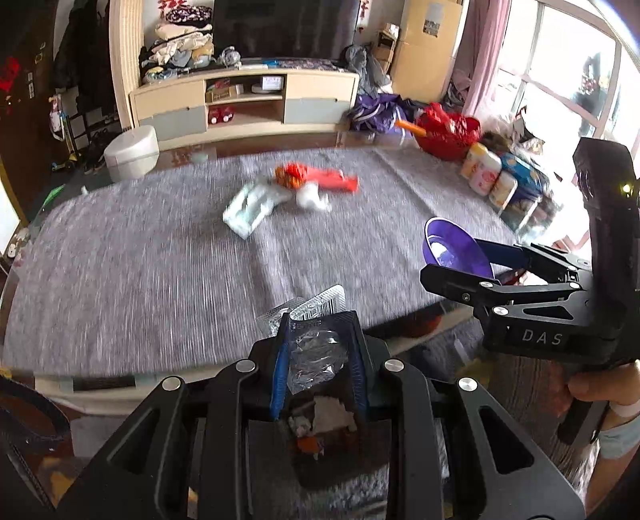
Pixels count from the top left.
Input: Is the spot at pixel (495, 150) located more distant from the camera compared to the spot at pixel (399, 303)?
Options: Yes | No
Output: Yes
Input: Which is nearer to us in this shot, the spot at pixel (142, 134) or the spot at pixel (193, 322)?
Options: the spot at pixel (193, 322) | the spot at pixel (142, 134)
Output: the spot at pixel (193, 322)
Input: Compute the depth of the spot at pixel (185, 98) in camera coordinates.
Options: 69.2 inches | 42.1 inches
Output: 42.1 inches
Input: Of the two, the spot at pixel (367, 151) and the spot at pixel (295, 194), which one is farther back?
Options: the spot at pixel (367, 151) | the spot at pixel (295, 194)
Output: the spot at pixel (367, 151)
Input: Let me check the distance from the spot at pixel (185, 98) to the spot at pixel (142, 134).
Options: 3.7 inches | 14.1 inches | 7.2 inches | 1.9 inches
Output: 14.1 inches
